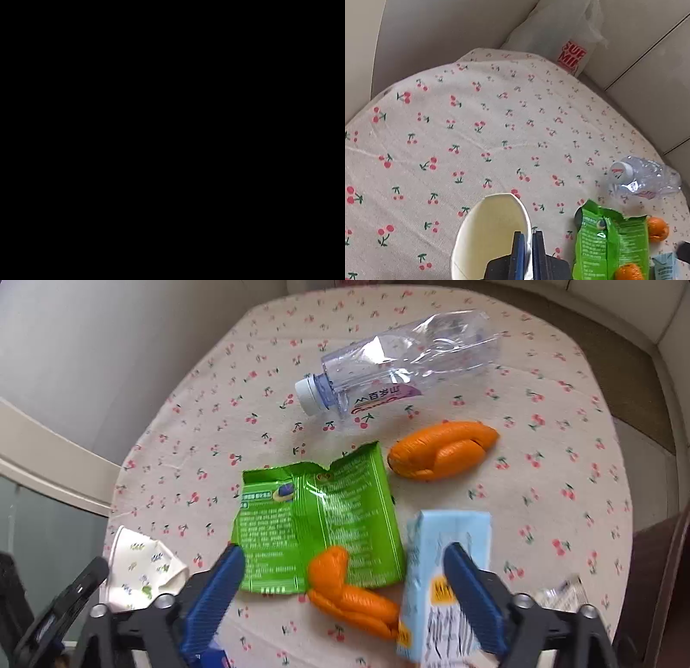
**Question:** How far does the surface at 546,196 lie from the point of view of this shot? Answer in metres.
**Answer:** approximately 0.257 m

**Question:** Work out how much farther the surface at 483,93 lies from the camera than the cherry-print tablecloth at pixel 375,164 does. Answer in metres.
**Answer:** approximately 0.123 m

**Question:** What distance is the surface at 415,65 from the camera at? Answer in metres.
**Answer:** approximately 0.463 m

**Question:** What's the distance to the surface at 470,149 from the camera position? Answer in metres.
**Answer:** approximately 0.243 m

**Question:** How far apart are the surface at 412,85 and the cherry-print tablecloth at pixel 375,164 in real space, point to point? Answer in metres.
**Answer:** approximately 0.090 m

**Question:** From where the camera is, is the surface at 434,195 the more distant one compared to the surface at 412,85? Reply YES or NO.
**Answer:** NO

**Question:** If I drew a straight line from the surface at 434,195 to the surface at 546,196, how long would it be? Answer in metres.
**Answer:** approximately 0.120 m

